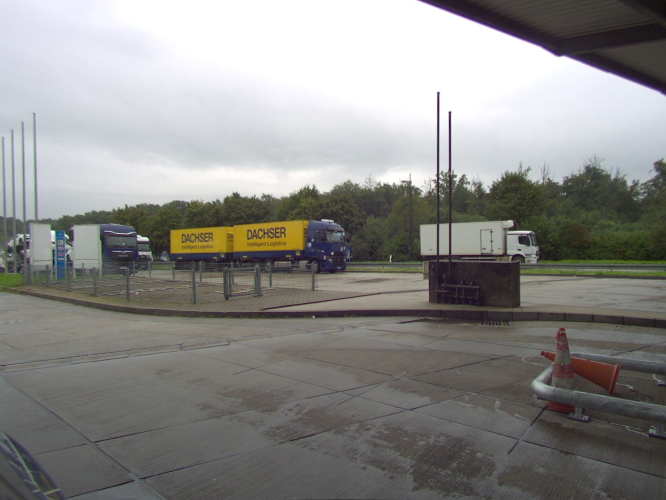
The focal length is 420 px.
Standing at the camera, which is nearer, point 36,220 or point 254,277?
point 254,277

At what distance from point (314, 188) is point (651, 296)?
46.8m

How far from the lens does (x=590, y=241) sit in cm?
3955

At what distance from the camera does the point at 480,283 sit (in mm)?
9828

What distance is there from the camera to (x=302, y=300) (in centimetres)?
1192

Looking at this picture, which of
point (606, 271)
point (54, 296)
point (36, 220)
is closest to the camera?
point (54, 296)

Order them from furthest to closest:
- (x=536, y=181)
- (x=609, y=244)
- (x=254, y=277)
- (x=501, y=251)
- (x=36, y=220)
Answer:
(x=536, y=181), (x=609, y=244), (x=501, y=251), (x=36, y=220), (x=254, y=277)

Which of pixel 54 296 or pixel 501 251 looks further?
pixel 501 251

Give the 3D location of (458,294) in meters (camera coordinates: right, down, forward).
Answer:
(3.10, 1.07, 10.11)

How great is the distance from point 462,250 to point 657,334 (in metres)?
30.2

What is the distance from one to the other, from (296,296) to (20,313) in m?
7.48

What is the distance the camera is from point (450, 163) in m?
10.2

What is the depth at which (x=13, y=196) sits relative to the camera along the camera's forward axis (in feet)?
95.3

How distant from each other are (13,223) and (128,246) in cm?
733

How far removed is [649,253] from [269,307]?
39.8m

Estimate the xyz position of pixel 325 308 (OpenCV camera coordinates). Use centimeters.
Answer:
(-18, 139, 1020)

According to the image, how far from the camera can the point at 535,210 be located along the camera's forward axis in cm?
4099

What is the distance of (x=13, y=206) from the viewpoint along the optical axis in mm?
29093

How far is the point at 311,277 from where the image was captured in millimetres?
14597

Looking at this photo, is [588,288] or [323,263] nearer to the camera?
[588,288]

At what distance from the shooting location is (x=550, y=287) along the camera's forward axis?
669 inches

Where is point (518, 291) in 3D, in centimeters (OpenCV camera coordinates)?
(433, 94, 955)

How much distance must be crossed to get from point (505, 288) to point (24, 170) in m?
30.6
